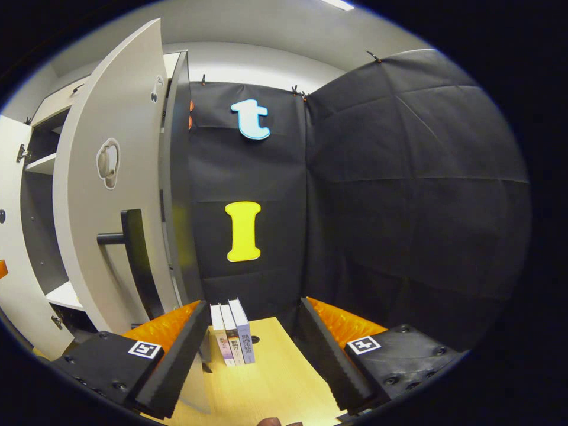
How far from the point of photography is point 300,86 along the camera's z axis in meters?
0.975

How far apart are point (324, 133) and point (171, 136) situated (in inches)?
29.30

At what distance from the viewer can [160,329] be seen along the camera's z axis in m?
0.073

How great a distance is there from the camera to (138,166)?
0.185 metres

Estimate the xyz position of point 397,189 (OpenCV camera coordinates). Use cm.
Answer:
(39.1, -9.0, 55.7)

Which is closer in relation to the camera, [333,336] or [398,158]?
[333,336]

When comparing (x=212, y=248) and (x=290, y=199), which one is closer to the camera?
(x=212, y=248)

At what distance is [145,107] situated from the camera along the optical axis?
0.176 metres

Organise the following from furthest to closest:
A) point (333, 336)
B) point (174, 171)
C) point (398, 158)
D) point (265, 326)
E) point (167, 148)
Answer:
point (265, 326), point (398, 158), point (174, 171), point (167, 148), point (333, 336)

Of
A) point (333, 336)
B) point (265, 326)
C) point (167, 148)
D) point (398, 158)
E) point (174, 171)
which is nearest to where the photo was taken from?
point (333, 336)

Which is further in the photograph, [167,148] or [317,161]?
[317,161]

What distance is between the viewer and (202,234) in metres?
0.763

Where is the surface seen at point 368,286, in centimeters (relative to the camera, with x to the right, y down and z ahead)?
(34.7, 31.5, 64.3)

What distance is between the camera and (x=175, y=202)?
317 mm

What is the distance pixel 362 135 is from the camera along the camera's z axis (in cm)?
65.5

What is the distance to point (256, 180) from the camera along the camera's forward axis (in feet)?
2.820

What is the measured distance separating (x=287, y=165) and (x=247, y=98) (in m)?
0.476

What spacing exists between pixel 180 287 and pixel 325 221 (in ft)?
2.297

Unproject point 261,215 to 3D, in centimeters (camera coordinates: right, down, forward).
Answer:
(-10.3, 1.1, 88.0)

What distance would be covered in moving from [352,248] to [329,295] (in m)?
0.307

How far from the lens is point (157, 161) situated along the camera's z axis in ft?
0.890

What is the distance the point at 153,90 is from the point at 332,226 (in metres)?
0.822

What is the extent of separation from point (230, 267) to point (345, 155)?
764mm
